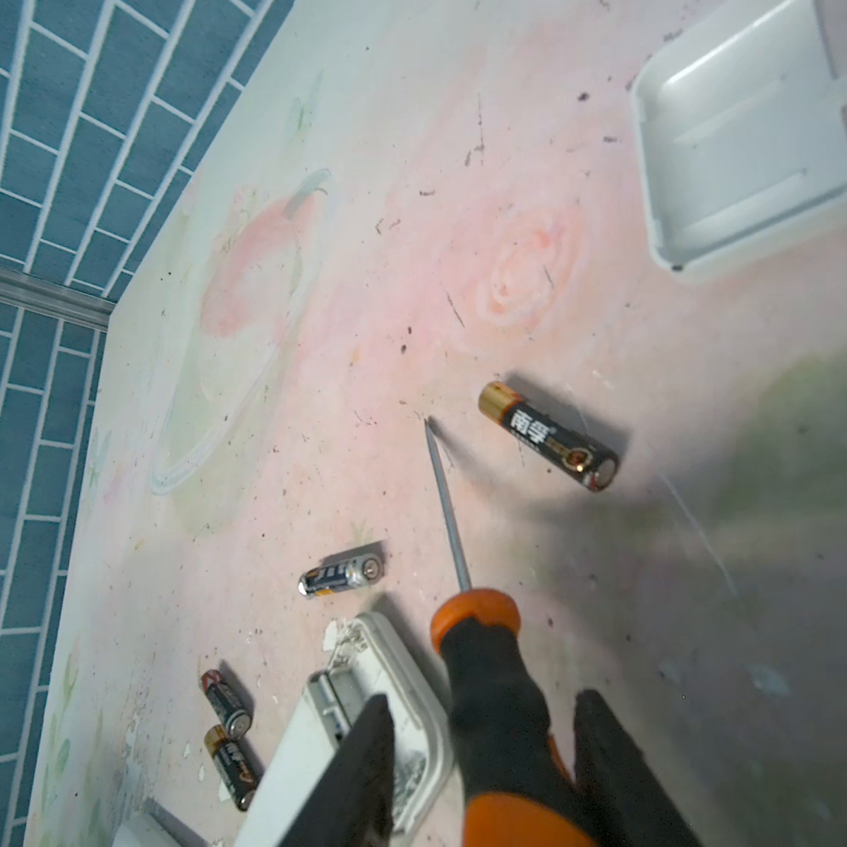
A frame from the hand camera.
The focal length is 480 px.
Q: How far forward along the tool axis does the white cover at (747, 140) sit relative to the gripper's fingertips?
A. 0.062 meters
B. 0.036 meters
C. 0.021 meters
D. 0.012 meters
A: A.
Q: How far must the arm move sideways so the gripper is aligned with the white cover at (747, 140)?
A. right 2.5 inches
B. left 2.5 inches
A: A.
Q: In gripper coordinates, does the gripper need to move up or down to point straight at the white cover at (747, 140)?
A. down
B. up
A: B.
